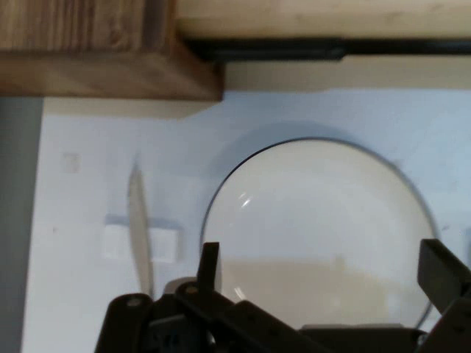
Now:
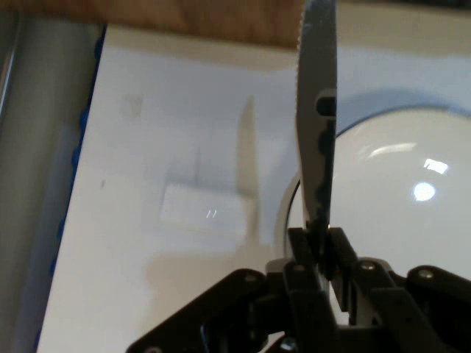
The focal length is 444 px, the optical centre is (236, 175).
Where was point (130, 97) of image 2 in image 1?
[69, 154]
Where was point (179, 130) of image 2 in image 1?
[111, 178]
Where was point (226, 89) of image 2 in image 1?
[145, 138]
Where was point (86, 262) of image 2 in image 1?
[49, 300]
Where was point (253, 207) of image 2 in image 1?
[178, 237]
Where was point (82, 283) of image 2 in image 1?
[47, 318]
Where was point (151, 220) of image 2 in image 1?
[96, 258]
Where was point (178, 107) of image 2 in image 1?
[109, 158]
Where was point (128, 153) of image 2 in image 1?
[72, 202]
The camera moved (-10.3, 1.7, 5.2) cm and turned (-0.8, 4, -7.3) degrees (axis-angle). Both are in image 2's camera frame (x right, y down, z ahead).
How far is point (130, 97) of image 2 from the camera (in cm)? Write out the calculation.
Match in image 1: (69, 154)
Lens distortion: small
Corrected for the turn = (69, 154) rotated by (0.8, -4, 7.3) degrees = (37, 123)
Shift in x = 37 - 130 = -93 px
Pixels from centre = 37 - 236 = -199 px
Depth = (focal length * move right - pixels from centre * move ahead) / shift = (444 * (-10.3) - (-199) * 5.2) / (-93) = (-4573.2 - (-1034.8)) / (-93) = -3538.4 / (-93) = 38.0 cm
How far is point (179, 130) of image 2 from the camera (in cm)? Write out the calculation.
Match in image 1: (111, 178)
Lens distortion: small
Corrected for the turn = (111, 178) rotated by (0.8, -4, 7.3) degrees = (78, 154)
Shift in x = 78 - 179 = -101 px
Pixels from centre = 78 - 236 = -158 px
Depth = (focal length * move right - pixels from centre * move ahead) / shift = (444 * (-10.3) - (-158) * 5.2) / (-101) = (-4573.2 - (-821.6)) / (-101) = -3751.6 / (-101) = 37.1 cm
